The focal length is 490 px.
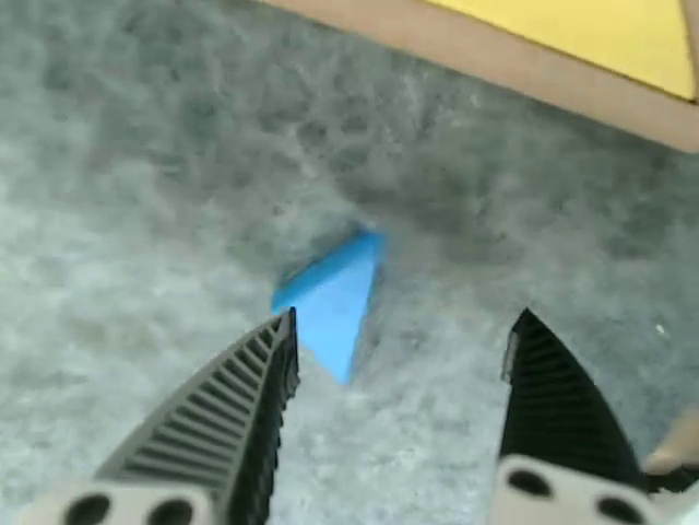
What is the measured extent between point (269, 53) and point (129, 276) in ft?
0.217

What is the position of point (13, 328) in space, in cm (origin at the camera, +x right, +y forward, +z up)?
(-9.0, 13.3, -1.7)

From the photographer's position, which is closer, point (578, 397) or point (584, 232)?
point (578, 397)

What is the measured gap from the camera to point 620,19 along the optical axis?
0.334ft

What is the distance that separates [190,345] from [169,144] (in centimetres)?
5.6

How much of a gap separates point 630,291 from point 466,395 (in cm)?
5.7

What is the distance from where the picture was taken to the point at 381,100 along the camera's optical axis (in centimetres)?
11.3

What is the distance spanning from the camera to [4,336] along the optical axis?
0.133 m

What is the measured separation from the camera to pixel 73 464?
156mm

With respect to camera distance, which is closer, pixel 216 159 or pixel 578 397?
pixel 578 397

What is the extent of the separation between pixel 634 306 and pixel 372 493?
10.6 centimetres

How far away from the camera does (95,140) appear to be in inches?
4.42

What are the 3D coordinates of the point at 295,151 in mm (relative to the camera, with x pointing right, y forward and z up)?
(-13, 117, 27)

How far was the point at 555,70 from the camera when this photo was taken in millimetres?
106

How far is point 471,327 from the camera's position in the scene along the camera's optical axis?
5.71 inches

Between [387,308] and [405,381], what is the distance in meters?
0.028

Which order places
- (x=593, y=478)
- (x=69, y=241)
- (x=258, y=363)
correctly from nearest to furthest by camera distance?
(x=593, y=478)
(x=258, y=363)
(x=69, y=241)

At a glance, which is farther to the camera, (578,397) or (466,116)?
(466,116)

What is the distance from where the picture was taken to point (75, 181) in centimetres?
11.6

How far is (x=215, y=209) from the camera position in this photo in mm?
122

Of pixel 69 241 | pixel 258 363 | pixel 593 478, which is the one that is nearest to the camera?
pixel 593 478

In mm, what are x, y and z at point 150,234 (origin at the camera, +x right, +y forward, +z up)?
(-50, 123, 8)

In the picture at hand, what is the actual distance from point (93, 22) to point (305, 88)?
0.045m
